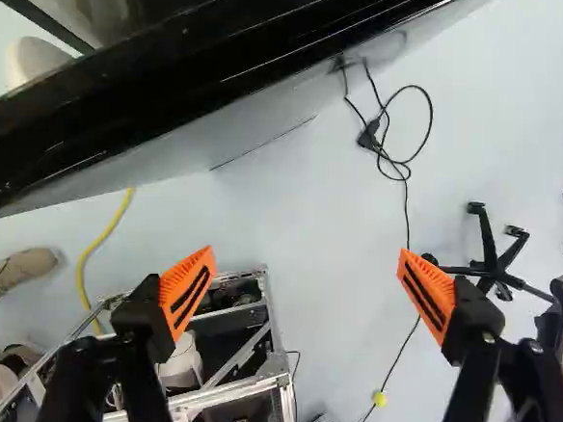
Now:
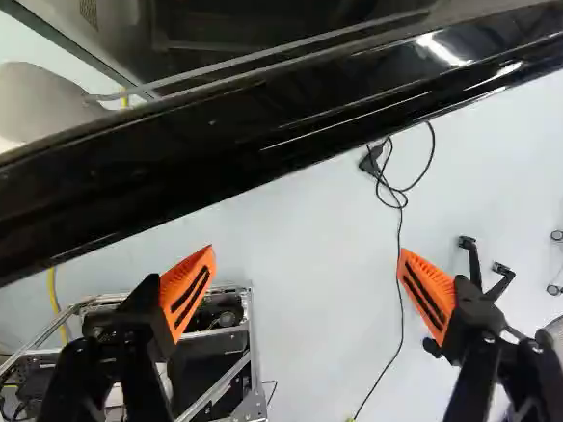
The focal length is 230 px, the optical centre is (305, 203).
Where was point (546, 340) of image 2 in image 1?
[560, 289]
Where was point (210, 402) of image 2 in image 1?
[236, 365]
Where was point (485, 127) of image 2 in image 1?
[483, 88]
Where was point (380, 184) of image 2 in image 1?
[381, 158]
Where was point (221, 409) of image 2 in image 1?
[247, 370]
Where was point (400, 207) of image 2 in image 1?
[404, 179]
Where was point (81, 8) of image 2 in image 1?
[77, 3]
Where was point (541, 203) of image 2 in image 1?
[550, 161]
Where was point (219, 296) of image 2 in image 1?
[236, 281]
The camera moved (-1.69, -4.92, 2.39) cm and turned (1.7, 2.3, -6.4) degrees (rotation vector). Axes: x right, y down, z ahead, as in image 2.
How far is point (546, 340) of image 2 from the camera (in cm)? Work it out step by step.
In image 1: (560, 289)
Lens distortion: too large to triangulate
Depth by eye: about 64.3 cm
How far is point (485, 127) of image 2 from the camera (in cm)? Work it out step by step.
In image 1: (483, 88)
Lens distortion: small
Without the rotation = (483, 88) rotated by (-1.7, -2.3, 6.4) degrees = (477, 119)
Disparity in x = 477 - 485 = -8 px, too small to triangulate
Depth by eye: about 112.2 cm
